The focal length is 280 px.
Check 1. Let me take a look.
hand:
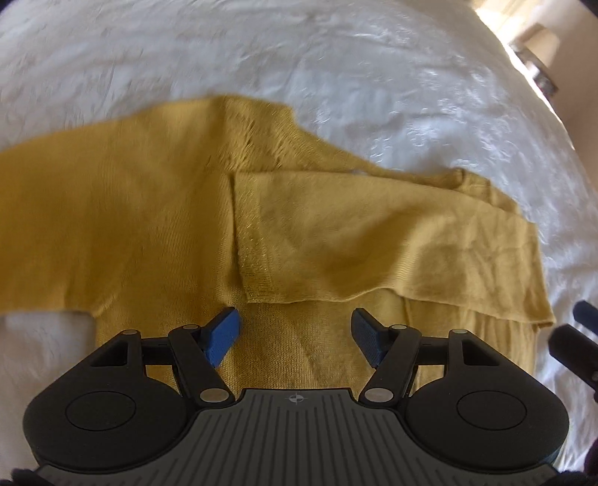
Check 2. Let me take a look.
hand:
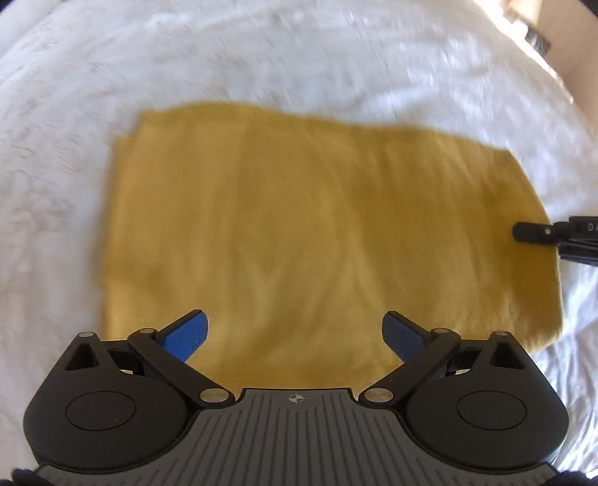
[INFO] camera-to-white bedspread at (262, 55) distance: 25 centimeters.
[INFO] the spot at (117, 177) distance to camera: 18 centimeters.
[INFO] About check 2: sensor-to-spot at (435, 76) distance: 29 centimeters.
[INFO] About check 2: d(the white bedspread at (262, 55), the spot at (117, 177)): 20 centimeters.
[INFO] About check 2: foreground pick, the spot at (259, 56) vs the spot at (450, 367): The spot at (450, 367).
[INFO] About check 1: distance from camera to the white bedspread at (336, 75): 23 centimeters.
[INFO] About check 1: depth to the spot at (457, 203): 21 centimeters.
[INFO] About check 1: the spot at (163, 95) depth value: 17 centimeters.
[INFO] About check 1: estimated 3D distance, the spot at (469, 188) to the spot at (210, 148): 23 centimeters.
